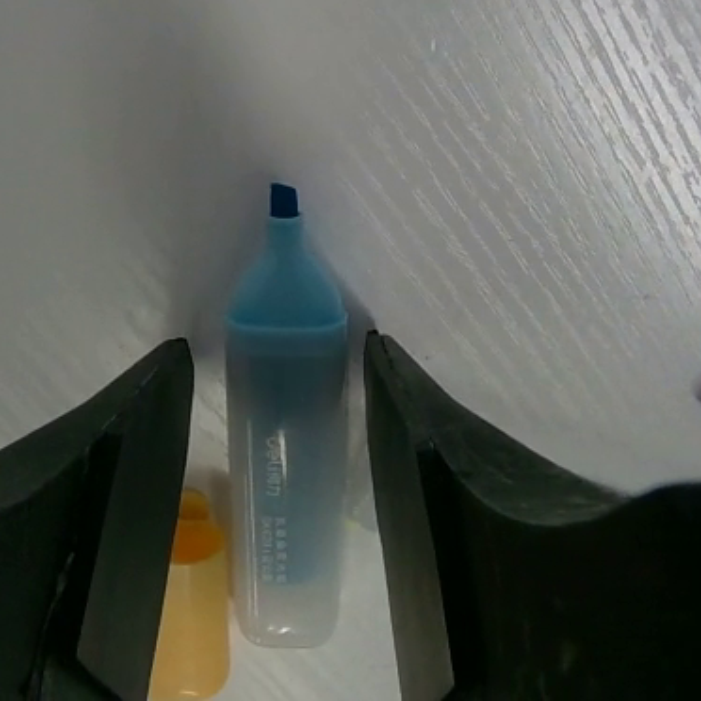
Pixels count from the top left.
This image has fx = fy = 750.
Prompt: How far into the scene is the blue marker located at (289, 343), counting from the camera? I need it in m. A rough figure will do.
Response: 0.14 metres

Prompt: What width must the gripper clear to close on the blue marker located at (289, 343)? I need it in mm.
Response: 24 millimetres

